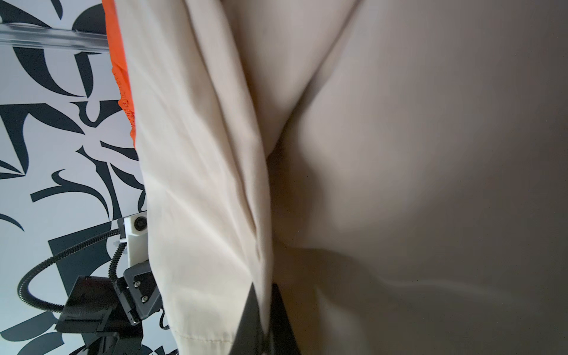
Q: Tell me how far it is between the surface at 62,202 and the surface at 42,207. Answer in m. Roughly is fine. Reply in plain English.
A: Straight-line distance, the surface at 62,202 to the surface at 42,207: 0.04 m.
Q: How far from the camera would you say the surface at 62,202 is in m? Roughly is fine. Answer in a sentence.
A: From where the picture was taken, the surface at 62,202 is about 0.54 m away.
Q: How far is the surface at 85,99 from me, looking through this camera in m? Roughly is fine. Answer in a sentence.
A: Measured from the camera, the surface at 85,99 is 0.57 m away.
